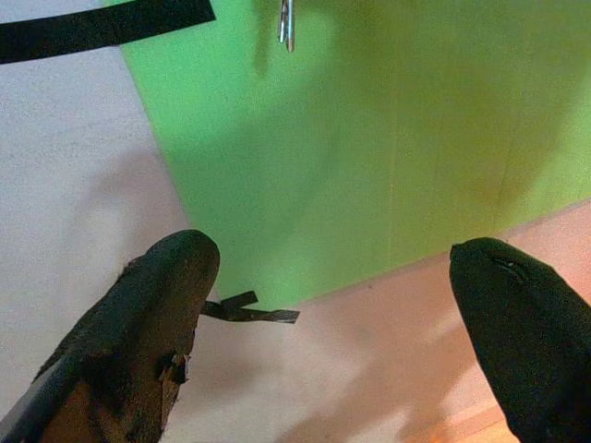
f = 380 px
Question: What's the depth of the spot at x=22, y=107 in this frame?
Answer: 0.197m

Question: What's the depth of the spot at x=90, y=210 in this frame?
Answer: 0.241m

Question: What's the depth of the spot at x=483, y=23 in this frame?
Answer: 0.243m

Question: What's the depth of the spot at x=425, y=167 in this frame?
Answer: 0.299m

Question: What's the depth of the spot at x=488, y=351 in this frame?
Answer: 0.078m

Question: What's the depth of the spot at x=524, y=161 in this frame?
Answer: 0.329m

